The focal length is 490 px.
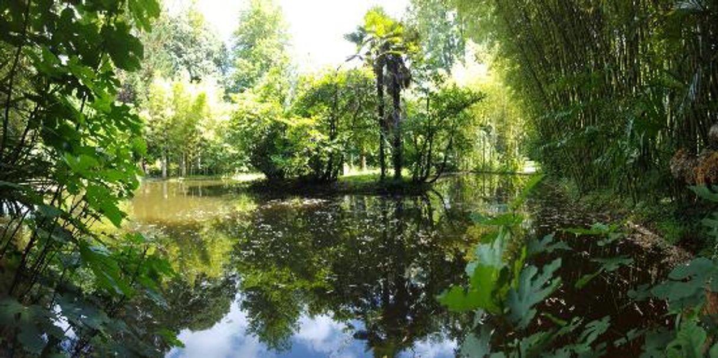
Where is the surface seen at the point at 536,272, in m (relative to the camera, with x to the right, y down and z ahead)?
(0.28, 0.15, 0.79)

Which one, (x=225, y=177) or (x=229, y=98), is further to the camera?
(x=229, y=98)

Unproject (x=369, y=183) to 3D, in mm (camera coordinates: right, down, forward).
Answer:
(318, 145, 15227)

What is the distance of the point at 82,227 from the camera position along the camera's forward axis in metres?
1.21

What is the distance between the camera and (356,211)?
10820 mm

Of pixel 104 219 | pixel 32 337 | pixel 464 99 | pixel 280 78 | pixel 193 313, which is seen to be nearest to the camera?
pixel 32 337

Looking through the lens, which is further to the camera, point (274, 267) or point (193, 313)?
point (274, 267)

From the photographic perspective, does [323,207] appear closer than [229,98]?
Yes

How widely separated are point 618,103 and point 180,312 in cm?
452

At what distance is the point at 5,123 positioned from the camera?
1173 millimetres

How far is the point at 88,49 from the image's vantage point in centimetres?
126

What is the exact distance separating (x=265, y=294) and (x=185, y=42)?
109 feet

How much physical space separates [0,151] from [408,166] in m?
16.0

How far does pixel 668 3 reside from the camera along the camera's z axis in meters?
3.89

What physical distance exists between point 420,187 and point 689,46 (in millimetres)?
11257

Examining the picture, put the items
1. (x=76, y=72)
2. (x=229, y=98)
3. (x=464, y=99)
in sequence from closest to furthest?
(x=76, y=72) → (x=464, y=99) → (x=229, y=98)

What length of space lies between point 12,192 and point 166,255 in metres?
5.67

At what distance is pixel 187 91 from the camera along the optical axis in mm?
24844

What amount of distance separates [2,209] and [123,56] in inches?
23.7

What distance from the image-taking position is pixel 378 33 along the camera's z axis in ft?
46.8

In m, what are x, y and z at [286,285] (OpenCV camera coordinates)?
(-0.78, 1.14, 5.30)

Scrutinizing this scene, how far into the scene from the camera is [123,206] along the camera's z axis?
11031 millimetres

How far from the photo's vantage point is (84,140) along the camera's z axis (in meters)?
1.35
